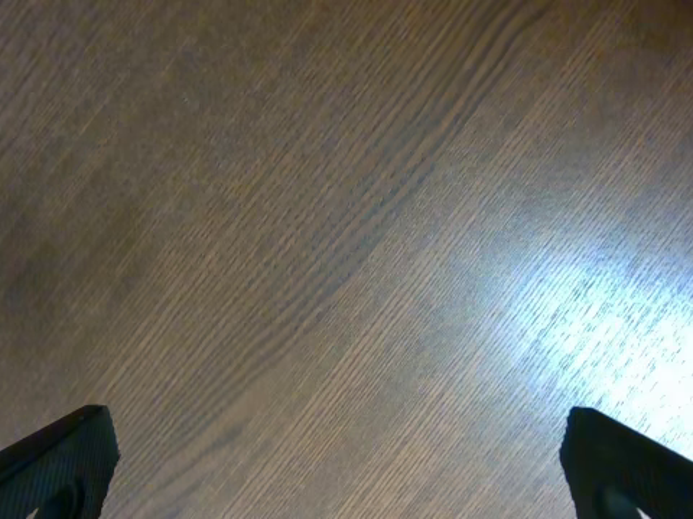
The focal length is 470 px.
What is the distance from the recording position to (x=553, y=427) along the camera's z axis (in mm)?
259

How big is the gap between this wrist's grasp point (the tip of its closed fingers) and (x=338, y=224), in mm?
154

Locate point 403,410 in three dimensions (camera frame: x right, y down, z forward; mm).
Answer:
(30, 80, 248)

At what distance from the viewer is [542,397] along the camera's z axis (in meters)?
0.26

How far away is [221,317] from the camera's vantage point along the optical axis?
0.772 feet

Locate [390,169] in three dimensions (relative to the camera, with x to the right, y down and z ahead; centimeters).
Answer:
(2.2, -4.6, 24.1)

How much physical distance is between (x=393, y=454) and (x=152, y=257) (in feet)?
0.53

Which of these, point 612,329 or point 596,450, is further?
point 612,329

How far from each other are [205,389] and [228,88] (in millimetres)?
152

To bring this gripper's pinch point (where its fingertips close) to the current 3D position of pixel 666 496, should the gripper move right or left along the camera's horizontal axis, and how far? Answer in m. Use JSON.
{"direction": "right", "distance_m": 0.048}

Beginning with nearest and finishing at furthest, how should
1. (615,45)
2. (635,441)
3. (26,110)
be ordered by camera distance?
(635,441), (26,110), (615,45)

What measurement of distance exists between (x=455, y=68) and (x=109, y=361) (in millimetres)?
231

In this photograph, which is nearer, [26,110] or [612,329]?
[26,110]

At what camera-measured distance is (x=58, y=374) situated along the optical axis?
0.23 metres

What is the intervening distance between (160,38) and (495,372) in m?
0.24

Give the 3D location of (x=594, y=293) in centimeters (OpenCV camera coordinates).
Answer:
(13.5, 1.8, 25.8)

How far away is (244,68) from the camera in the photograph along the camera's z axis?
23.0 cm

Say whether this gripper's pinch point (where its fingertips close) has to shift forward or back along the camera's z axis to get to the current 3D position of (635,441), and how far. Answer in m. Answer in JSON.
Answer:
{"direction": "back", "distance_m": 0.019}

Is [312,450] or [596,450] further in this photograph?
[312,450]

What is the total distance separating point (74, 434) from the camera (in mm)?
80

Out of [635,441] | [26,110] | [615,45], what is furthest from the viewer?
[615,45]

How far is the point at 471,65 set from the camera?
244 millimetres

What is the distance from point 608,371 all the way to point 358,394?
0.14 metres

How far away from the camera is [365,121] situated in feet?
0.78

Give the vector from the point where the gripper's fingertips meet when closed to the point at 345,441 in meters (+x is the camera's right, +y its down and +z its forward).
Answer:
(0.002, 0.061, 0.151)

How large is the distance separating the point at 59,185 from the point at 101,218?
0.03 m

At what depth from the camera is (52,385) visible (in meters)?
0.23
